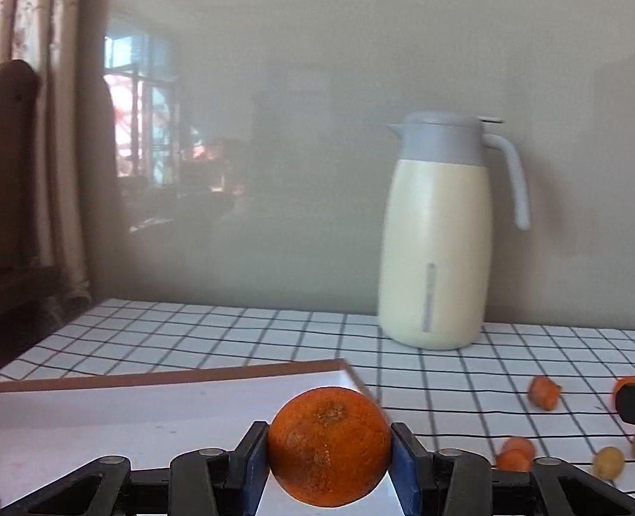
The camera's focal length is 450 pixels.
**Work out how far the cream thermos jug at (436,233) is from the camera's viewpoint.
A. 8.8 centimetres
B. 15.6 centimetres
C. 27.5 centimetres
D. 48.7 centimetres**
D.

**What distance separates point (422,133) from the camera?
A. 48.6 centimetres
B. 96.3 centimetres
C. 190.9 centimetres**
A.

**Compute the depth of point (228,220) in camera coordinates.
A. 131.3 centimetres
B. 67.0 centimetres**
B.

**Check whether the distance from the camera to point (435,309) is below 64 centimetres.
A. No
B. Yes**
B.

**What's the z-distance of point (233,57) from the camera?
A. 36.6 centimetres
B. 21.6 centimetres
C. 61.9 centimetres**
C.

**How far does the camera sit from point (117,498)?
A. 7.2 centimetres
B. 12.9 centimetres
C. 4.1 centimetres**
A.

**So is point (561,35) further from the camera than 100 centimetres, would you say?
A. No
B. Yes**
A.

**Distance of point (156,309) from the lens?
A. 274.3 centimetres
B. 63.8 centimetres
C. 132.3 centimetres
D. 30.8 centimetres**
B.

